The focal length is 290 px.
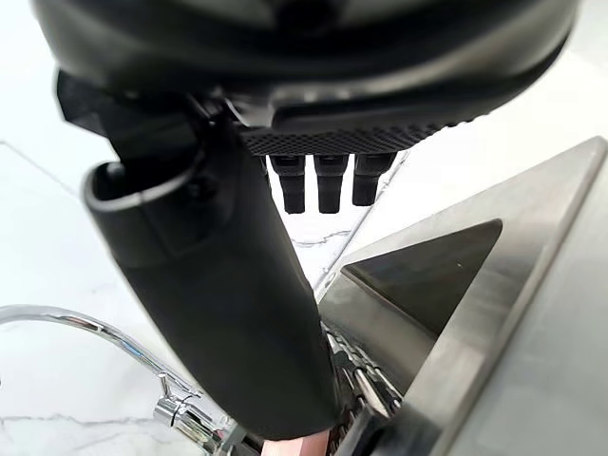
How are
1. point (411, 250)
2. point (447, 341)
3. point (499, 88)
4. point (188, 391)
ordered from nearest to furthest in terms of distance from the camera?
point (499, 88)
point (447, 341)
point (411, 250)
point (188, 391)

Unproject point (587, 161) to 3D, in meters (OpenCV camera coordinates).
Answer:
(0.066, -0.017, 0.068)

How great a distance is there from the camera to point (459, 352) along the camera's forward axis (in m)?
0.070

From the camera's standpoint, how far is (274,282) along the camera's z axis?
63 mm

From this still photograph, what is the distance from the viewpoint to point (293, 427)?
0.082 metres

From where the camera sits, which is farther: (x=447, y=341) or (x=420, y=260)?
(x=420, y=260)

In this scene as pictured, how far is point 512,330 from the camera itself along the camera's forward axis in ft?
0.201

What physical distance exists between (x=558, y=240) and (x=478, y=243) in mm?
43

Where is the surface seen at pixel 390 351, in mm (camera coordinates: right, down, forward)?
(107, 157, 377)

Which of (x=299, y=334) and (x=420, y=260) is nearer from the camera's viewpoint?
(x=299, y=334)

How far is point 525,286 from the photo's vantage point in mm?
64

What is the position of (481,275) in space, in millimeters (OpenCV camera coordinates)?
(48, 12, 80)

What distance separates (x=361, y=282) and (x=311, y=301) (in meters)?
0.310

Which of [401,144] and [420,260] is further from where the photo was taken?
[420,260]

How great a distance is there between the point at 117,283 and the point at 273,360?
52.3 centimetres

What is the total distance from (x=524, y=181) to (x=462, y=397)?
64 millimetres

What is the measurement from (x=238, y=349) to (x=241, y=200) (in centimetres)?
3.4

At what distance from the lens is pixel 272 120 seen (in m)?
0.056

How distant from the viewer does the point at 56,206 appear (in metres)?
0.477

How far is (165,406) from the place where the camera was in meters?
0.372

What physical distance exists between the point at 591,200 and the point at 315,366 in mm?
76

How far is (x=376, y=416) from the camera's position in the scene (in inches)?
2.88

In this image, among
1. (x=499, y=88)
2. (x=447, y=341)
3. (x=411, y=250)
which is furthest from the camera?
(x=411, y=250)
